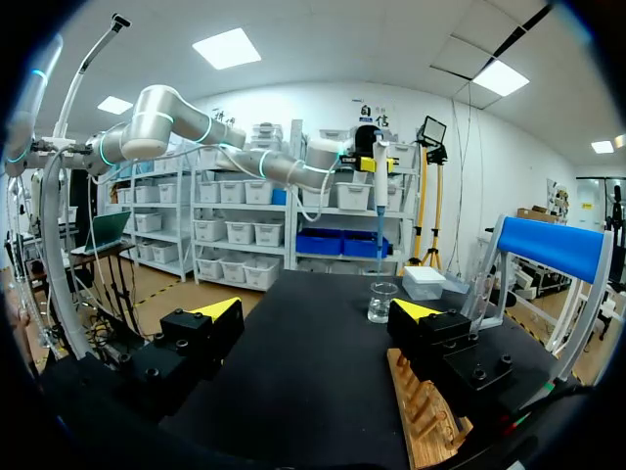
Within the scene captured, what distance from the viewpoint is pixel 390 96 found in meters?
2.127

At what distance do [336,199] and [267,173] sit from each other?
1417mm

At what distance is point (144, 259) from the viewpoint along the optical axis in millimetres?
2275

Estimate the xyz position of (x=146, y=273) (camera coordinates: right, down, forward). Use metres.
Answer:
(-2.402, 0.621, 2.107)

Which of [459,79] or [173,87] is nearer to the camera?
[459,79]

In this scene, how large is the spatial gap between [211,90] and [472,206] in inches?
157.52

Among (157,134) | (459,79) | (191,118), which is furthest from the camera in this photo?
(459,79)

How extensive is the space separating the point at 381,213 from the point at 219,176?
8.387 feet

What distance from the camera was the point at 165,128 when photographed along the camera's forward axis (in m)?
0.351

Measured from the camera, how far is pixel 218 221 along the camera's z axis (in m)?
2.100

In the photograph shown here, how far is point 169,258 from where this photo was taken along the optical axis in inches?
92.99

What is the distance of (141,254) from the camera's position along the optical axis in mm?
2292

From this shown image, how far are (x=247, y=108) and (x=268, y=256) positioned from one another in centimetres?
198.1

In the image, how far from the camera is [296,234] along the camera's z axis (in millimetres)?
2033

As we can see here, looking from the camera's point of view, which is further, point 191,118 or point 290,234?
point 290,234

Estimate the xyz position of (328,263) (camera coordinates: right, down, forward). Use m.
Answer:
(0.114, 0.364, 2.167)

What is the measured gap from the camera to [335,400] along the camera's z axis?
213mm

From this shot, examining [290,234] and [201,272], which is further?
[201,272]

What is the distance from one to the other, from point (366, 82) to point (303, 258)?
2.352 m

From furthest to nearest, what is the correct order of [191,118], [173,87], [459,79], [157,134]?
1. [173,87]
2. [459,79]
3. [191,118]
4. [157,134]

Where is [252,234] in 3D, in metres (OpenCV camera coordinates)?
(-0.683, 0.054, 2.116)

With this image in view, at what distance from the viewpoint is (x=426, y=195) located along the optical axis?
220.0cm

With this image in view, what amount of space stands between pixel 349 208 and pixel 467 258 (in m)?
1.894
